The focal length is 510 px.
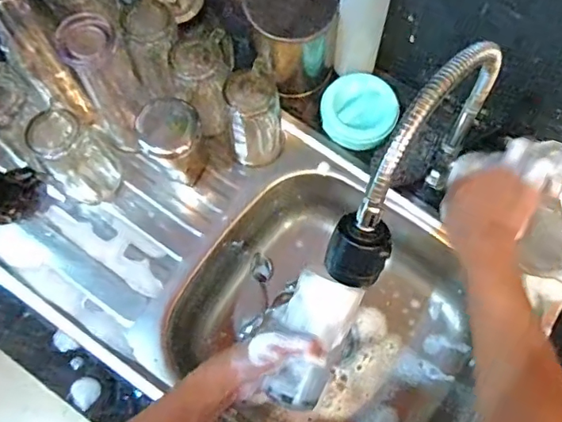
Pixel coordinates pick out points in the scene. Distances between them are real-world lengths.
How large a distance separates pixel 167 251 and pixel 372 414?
0.358 meters

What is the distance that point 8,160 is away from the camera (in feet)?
2.226

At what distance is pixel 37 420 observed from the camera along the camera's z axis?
158.9 centimetres

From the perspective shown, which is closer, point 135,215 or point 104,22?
point 104,22

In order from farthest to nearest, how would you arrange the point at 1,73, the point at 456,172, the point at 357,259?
the point at 1,73, the point at 456,172, the point at 357,259

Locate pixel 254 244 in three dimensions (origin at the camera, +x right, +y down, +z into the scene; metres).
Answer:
(-0.036, 0.052, 0.752)

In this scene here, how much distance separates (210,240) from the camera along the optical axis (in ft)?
2.189

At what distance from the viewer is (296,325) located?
19.76 inches

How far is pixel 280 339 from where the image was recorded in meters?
0.478

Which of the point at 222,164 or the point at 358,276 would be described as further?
the point at 222,164

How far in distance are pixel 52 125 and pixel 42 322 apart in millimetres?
236

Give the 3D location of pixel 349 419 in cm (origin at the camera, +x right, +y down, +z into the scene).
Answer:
(9.7, 29.2, 68.4)

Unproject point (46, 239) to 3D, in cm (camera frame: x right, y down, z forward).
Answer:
(-29.1, 3.8, 66.7)

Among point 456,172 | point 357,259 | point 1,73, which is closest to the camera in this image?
point 357,259

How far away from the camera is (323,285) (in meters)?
0.501

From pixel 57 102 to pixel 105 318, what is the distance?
10.15 inches

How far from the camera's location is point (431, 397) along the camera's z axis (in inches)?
26.66

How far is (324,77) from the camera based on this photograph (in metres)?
0.730

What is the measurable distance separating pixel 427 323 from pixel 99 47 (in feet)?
1.800

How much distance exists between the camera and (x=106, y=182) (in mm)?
690

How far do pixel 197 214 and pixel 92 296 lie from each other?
0.164 meters

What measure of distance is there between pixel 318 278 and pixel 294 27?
32.5 centimetres

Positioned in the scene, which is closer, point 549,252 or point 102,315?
point 549,252
